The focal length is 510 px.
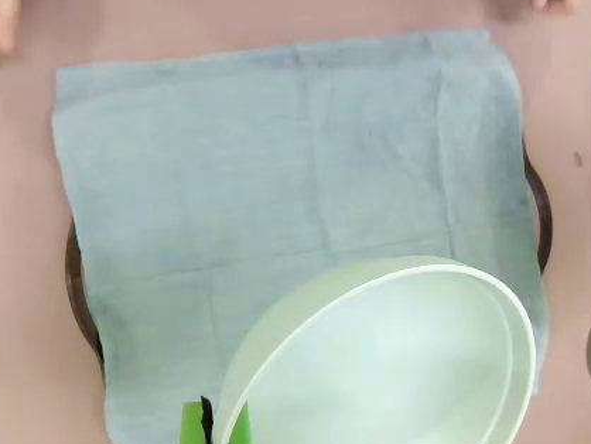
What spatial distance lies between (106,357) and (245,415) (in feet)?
0.937

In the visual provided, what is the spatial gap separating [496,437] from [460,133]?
0.337m

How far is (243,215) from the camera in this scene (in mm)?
415

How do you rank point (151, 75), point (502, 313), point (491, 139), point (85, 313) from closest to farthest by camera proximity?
1. point (502, 313)
2. point (85, 313)
3. point (151, 75)
4. point (491, 139)

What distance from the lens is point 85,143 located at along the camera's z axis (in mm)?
377

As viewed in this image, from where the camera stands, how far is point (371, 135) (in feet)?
1.428

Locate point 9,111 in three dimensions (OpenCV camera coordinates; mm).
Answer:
(-242, -99, 386)

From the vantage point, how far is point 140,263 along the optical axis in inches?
15.60

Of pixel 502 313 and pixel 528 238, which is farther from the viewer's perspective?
pixel 528 238

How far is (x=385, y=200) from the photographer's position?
436 mm

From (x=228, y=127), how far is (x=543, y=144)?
31.2 cm

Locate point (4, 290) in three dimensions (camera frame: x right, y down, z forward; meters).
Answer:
(-0.245, 0.055, 0.382)

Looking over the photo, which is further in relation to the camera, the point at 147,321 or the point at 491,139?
the point at 491,139

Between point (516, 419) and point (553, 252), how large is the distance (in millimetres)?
372

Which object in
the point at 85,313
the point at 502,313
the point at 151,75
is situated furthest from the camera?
the point at 151,75

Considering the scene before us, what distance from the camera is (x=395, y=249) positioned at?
0.436 metres

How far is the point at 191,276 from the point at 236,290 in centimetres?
3.8

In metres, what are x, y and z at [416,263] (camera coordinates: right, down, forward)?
(0.029, 0.010, 0.122)

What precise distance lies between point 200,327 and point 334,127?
0.656 ft

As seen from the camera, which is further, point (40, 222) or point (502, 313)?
point (40, 222)

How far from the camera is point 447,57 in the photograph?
1.471ft

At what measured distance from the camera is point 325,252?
42.4 centimetres

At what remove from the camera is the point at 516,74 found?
472 millimetres
